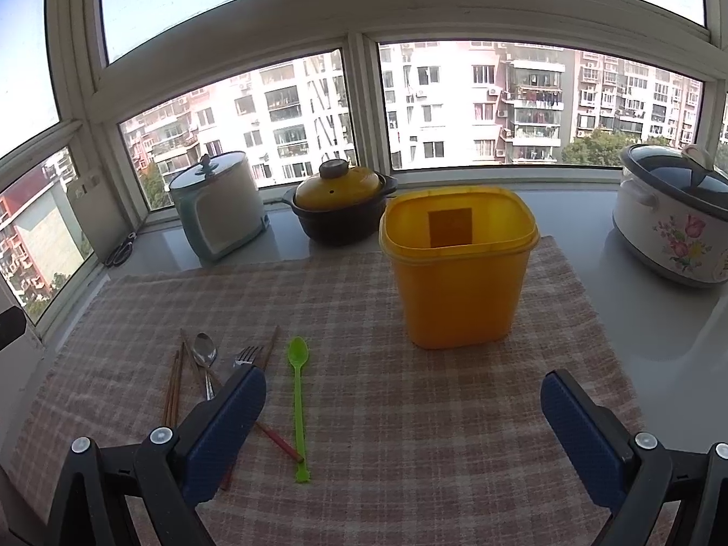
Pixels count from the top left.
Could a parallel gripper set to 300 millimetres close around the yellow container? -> yep
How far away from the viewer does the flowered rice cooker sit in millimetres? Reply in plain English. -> In camera coordinates, the flowered rice cooker has a depth of 323 millimetres.
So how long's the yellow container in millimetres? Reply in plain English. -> In the real world, the longest dimension of the yellow container is about 174 millimetres.
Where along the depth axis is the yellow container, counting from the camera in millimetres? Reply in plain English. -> The depth of the yellow container is 277 millimetres.
